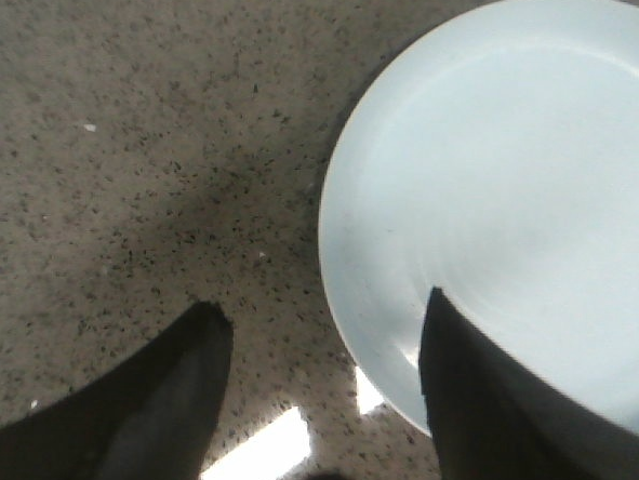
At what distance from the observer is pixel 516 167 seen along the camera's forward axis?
8.57 inches

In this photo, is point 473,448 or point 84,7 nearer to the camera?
point 473,448

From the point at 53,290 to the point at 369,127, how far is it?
0.471 ft

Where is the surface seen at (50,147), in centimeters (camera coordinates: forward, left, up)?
(22.1, 11.1, 3.8)

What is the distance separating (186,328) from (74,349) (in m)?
0.139

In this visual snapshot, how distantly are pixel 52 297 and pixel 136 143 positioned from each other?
7.1 cm

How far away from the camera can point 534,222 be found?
21.7 centimetres

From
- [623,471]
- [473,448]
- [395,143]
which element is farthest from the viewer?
[395,143]

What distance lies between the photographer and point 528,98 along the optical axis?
218 millimetres

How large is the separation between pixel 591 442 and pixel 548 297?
0.159 meters

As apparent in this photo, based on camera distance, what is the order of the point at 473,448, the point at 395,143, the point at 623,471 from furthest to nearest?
the point at 395,143 → the point at 473,448 → the point at 623,471

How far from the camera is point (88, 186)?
8.70 inches

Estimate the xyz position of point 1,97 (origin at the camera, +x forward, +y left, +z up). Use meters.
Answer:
(0.221, 0.131, 0.059)

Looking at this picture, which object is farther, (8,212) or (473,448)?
(8,212)

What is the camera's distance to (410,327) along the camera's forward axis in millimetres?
215

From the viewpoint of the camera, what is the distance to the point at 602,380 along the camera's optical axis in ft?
0.706

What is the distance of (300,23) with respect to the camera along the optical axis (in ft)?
0.726

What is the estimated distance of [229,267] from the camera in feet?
0.722

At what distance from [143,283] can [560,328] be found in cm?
17.1

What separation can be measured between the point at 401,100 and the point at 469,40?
0.116 feet

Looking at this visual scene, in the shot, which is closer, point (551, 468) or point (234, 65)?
point (551, 468)

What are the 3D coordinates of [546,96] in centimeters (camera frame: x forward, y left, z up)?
(21.8, -9.4, 5.9)

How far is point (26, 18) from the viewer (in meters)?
0.221
